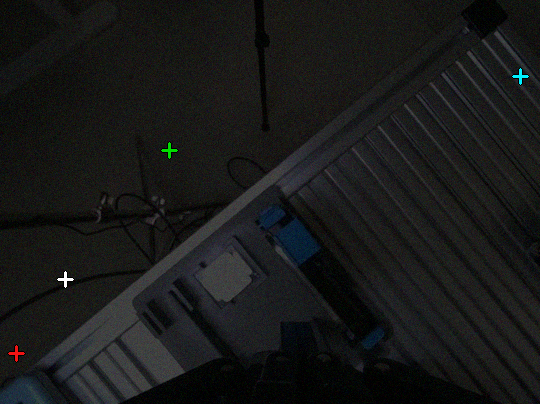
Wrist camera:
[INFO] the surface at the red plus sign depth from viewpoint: 46.2 inches
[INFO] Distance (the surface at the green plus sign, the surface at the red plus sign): 35.7 inches
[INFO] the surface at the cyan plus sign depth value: 15.1 inches
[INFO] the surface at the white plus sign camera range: 46.5 inches
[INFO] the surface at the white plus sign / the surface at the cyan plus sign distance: 53.7 inches
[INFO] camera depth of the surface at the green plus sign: 47.2 inches
